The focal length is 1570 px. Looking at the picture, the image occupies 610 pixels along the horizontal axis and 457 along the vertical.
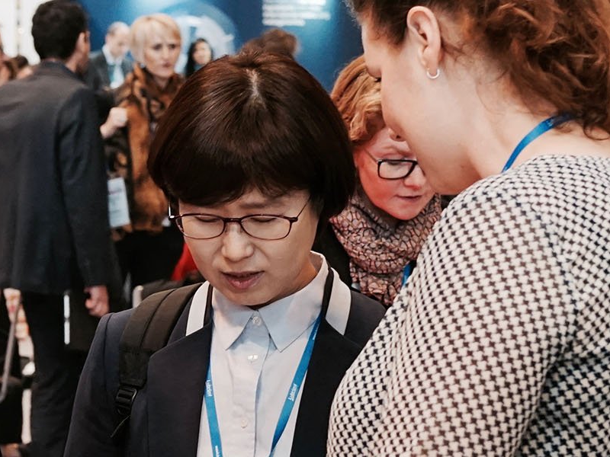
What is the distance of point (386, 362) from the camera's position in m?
1.33

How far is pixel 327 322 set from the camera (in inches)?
75.7

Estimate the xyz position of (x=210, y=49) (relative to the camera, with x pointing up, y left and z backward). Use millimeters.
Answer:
(963, 507, -8393)

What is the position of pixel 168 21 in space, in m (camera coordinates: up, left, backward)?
(0.88, 0.58, -6.62)

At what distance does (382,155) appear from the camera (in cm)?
243

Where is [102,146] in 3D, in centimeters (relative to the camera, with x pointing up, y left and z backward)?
(28, 70, -537)

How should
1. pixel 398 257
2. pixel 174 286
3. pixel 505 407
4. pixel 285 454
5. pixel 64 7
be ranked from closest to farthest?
pixel 505 407, pixel 285 454, pixel 398 257, pixel 174 286, pixel 64 7

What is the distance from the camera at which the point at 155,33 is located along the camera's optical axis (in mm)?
6494

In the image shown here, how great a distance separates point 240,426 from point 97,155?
11.6 feet

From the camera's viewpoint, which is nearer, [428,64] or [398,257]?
[428,64]

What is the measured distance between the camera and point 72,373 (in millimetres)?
5157

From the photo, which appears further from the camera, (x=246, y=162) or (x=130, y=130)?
(x=130, y=130)

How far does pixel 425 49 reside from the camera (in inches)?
54.5

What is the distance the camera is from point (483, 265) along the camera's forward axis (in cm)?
125

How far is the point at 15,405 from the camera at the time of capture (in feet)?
18.0

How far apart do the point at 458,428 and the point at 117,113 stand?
16.2 feet

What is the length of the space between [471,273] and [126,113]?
4.93m

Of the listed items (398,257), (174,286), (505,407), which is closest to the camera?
(505,407)

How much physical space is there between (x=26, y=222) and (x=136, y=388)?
11.2 feet

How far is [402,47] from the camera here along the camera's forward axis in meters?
1.42

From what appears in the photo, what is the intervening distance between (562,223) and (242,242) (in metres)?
0.67

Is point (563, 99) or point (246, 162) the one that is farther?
point (246, 162)

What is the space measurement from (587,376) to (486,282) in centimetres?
12
